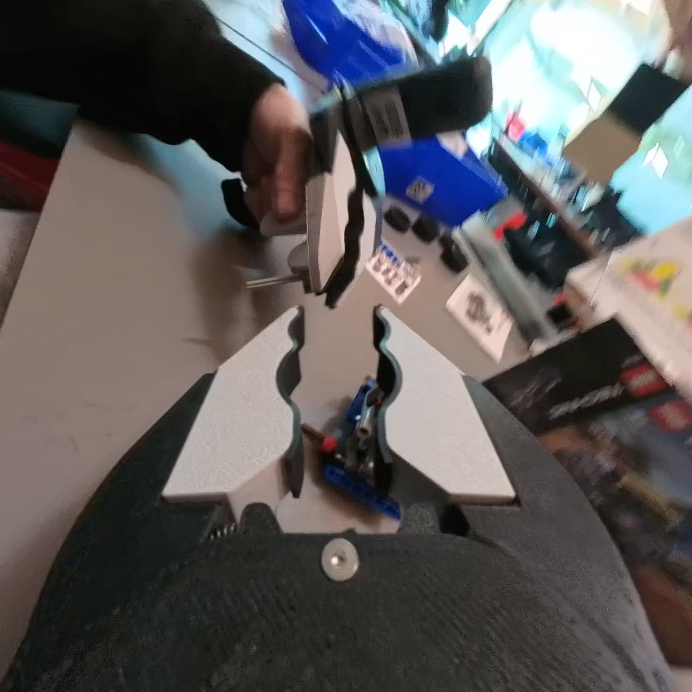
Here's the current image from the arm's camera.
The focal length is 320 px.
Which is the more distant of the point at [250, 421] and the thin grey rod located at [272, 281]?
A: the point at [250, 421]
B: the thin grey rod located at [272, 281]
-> B: the thin grey rod located at [272, 281]
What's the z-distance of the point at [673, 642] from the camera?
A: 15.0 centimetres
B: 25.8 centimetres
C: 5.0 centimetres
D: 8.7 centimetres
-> B: 25.8 centimetres
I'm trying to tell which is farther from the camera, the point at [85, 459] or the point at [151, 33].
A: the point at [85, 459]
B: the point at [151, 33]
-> B: the point at [151, 33]
